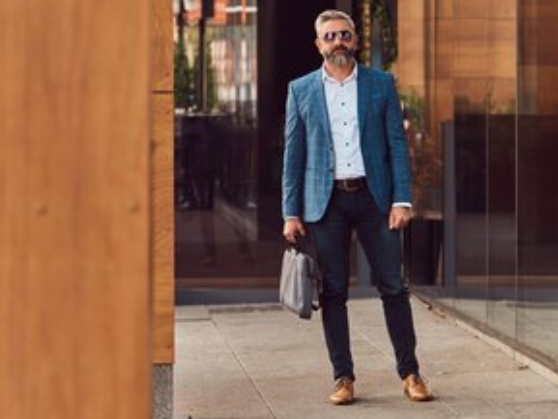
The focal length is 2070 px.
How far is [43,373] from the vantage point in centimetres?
440

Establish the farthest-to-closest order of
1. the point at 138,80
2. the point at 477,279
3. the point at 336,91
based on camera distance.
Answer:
the point at 477,279, the point at 336,91, the point at 138,80

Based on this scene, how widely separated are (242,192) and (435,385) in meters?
6.65

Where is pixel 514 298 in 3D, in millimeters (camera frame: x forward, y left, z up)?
(12213, -1387, -523)

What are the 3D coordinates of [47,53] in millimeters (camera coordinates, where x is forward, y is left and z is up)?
(4355, 490, 331)

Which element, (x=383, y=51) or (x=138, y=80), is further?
(x=383, y=51)

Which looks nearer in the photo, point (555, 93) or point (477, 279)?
point (555, 93)

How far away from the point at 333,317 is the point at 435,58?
5.12 metres

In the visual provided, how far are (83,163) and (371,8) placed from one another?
13.8 meters

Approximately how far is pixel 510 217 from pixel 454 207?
201 centimetres

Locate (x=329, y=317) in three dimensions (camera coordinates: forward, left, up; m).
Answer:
(10.46, -0.25, -0.55)

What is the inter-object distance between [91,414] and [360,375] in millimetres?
7316

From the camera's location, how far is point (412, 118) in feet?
53.0

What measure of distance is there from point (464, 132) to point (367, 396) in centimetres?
374

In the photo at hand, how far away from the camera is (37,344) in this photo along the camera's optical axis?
4395 millimetres

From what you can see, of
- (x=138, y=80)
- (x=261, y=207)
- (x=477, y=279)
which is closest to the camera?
(x=138, y=80)

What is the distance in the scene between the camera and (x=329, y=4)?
59.9ft

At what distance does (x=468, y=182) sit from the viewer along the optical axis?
13907 mm

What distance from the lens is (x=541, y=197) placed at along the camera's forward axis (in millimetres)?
11530

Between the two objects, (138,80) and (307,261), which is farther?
(307,261)

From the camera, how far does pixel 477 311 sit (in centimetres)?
1341

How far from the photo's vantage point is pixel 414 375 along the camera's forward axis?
1049 cm

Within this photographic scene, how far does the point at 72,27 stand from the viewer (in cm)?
435
